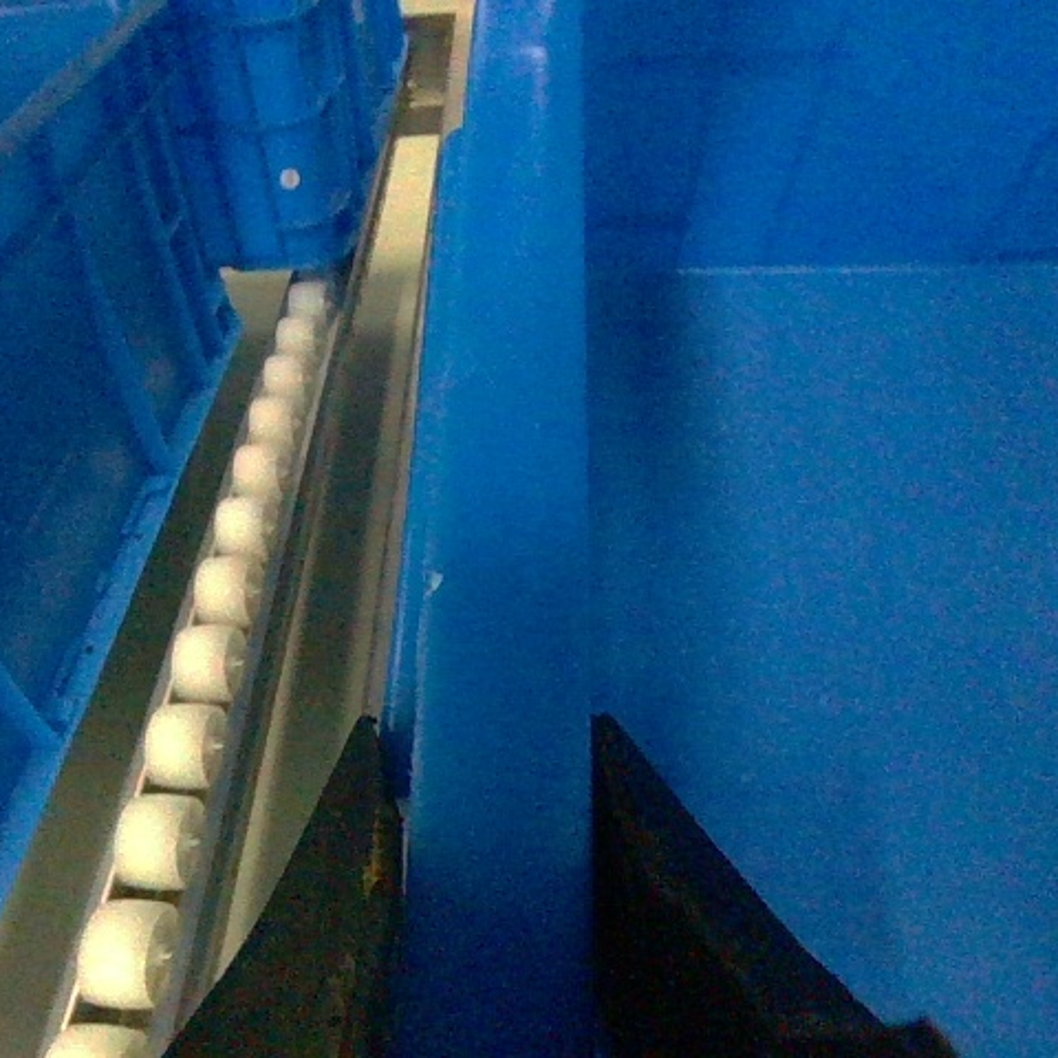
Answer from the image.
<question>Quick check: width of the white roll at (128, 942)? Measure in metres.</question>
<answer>Roughly 0.027 metres.</answer>
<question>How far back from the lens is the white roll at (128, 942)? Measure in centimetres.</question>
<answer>Roughly 27.1 centimetres.</answer>
